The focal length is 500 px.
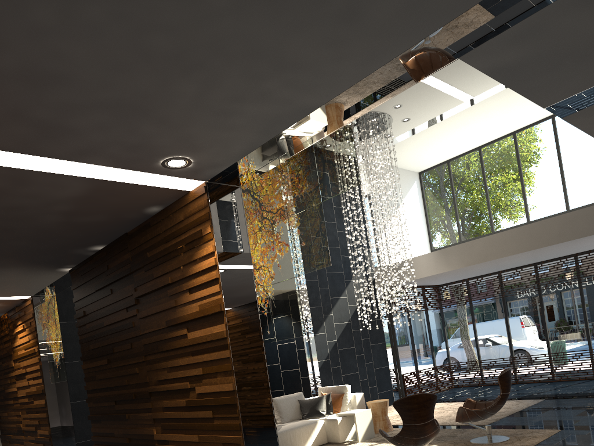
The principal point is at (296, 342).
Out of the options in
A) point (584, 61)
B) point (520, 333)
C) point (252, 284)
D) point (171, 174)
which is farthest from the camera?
point (520, 333)

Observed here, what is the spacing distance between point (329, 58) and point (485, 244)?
8705mm

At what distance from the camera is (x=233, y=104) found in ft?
8.38

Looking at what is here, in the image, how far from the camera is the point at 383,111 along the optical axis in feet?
32.0

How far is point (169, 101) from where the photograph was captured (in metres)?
2.43

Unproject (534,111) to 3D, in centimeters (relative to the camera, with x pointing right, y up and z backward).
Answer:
(514, 500, -1082)

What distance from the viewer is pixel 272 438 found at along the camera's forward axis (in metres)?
3.67

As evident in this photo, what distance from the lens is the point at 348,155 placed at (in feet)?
13.6

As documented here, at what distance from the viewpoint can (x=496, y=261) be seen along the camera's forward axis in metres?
10.3

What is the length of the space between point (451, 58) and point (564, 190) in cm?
1028

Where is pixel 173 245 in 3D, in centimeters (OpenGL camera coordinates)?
(-96, 76, -389)

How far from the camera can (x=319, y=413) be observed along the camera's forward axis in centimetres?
818

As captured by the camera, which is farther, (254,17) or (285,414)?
(285,414)

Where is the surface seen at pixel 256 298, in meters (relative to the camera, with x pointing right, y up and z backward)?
(-0.30, 0.33, -3.73)

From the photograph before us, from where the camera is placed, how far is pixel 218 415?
12.0ft

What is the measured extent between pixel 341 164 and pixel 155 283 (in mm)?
1853

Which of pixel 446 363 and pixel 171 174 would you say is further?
pixel 446 363

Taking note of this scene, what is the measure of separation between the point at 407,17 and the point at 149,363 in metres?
3.29

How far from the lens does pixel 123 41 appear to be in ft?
6.41

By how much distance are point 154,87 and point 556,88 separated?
2.27 m

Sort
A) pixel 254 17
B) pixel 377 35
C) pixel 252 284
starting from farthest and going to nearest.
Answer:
pixel 252 284 > pixel 377 35 > pixel 254 17

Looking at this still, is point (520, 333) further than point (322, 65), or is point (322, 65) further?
point (520, 333)

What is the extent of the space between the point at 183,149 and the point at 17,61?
1.09m
